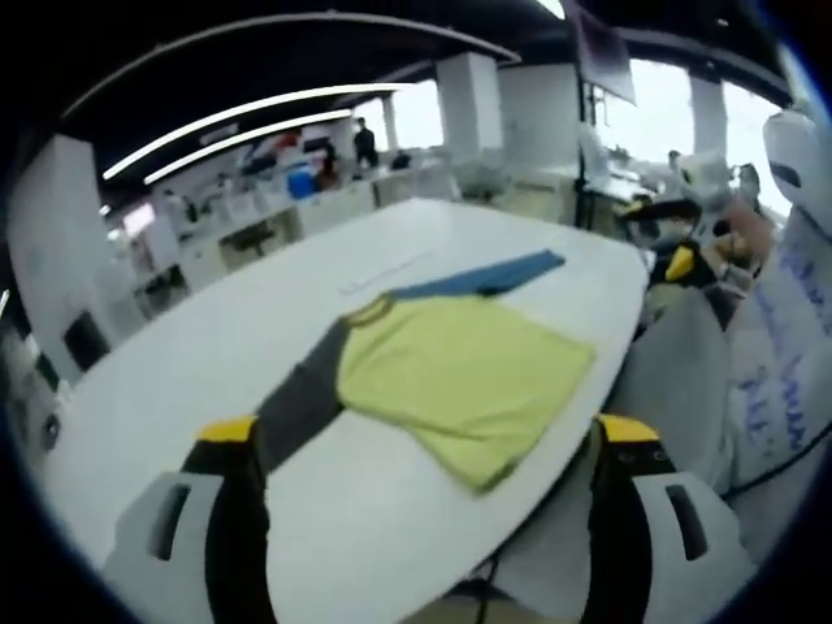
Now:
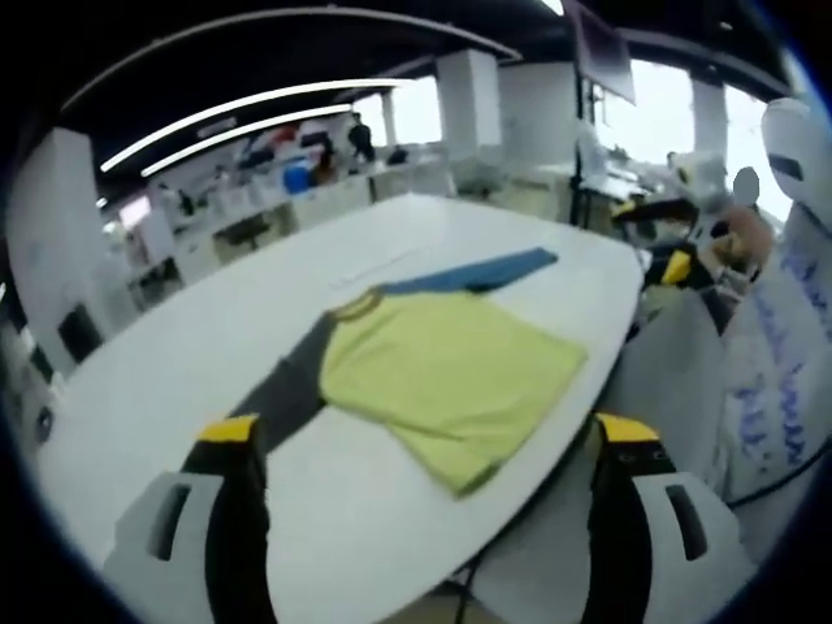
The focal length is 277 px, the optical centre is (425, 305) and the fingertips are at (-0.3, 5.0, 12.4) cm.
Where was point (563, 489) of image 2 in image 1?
[577, 485]
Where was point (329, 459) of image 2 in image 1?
[349, 462]
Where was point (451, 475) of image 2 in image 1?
[472, 473]
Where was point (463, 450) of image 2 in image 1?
[484, 449]
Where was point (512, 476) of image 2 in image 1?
[528, 473]
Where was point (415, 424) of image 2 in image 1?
[435, 425]
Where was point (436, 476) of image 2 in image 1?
[456, 475]
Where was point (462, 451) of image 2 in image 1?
[482, 450]
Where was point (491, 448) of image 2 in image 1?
[511, 446]
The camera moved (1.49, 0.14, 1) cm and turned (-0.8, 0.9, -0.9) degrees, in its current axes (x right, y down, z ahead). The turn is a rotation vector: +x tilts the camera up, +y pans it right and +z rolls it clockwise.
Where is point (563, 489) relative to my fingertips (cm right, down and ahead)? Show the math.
Match in image 1: (577, 485)
Lens distortion: too large to triangulate
Depth by eye ≈ 24.0 cm
Right of the camera ≈ 16.2 cm
Down from the camera ≈ 21.5 cm
Offset = (right, down, depth) - fingertips = (16.2, 21.5, 24.0) - (-0.3, 5.0, 12.4) = (16.5, 16.5, 11.6) cm
Between the fingers? no
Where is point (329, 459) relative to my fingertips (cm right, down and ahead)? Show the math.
Match in image 1: (349, 462)
Lens distortion: too large to triangulate
Depth by eye ≈ 29.0 cm
Right of the camera ≈ -11.9 cm
Down from the camera ≈ 19.1 cm
Offset = (right, down, depth) - fingertips = (-11.9, 19.1, 29.0) - (-0.3, 5.0, 12.4) = (-11.6, 14.1, 16.6) cm
Between the fingers? no
